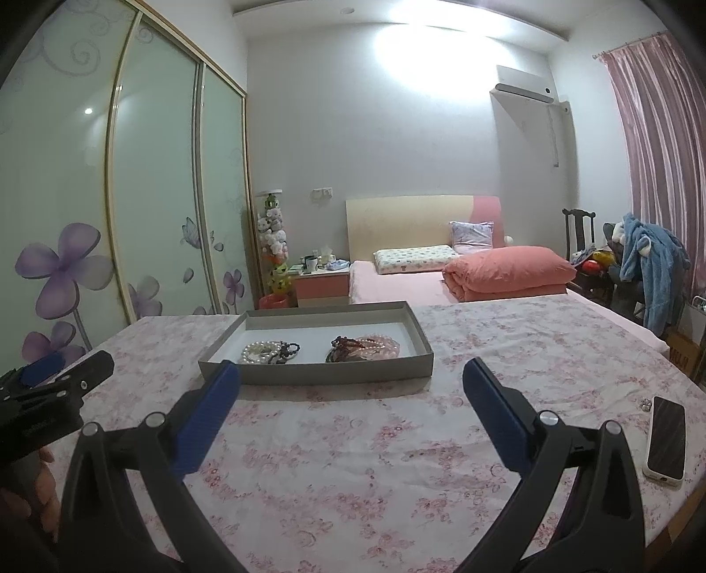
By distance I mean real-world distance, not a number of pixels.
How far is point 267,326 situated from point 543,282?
134.5cm

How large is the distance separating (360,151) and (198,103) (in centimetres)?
145.6

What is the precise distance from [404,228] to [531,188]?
151.3 cm

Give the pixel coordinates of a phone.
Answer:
(667,441)

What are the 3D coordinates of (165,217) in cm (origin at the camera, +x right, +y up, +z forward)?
(-100.8, 38.0, 118.3)

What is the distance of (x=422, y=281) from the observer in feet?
5.789

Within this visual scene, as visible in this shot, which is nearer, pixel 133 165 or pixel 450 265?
pixel 133 165

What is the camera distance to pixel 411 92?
6.744 ft

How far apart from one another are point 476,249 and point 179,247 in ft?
7.252

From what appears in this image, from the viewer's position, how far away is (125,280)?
0.834m

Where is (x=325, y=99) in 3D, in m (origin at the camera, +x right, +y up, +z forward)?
(-0.242, 1.769, 2.096)

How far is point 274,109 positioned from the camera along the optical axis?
6.940ft

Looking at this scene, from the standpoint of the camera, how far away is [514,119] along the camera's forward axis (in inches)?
81.21

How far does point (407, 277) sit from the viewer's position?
188.5 centimetres

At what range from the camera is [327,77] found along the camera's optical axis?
202.8cm

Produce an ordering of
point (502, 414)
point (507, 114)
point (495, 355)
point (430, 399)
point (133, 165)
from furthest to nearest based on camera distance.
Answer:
point (507, 114), point (133, 165), point (495, 355), point (430, 399), point (502, 414)

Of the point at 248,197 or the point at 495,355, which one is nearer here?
the point at 495,355

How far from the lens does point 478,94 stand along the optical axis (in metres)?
2.015
